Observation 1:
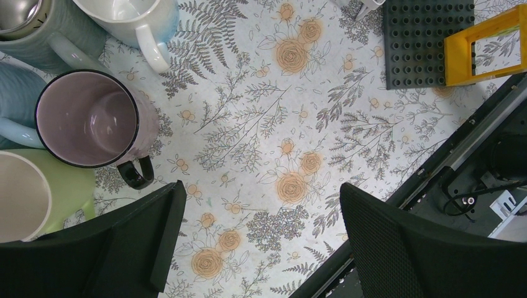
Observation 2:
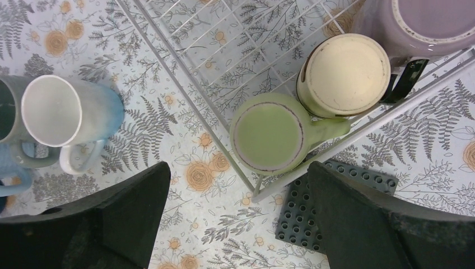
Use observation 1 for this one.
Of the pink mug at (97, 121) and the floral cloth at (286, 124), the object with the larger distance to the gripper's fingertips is the pink mug.
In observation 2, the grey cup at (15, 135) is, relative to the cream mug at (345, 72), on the left.
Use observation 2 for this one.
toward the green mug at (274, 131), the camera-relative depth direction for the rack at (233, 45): closer
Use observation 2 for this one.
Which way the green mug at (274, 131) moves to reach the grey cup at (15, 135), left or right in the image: left.
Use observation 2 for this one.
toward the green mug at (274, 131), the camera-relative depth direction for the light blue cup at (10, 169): closer
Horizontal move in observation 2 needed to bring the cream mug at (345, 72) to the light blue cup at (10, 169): left.
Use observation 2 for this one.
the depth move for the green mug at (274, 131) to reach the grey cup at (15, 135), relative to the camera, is farther
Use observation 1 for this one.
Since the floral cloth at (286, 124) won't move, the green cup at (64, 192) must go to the right in the image to meet it.
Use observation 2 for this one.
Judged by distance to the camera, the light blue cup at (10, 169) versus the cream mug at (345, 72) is farther.
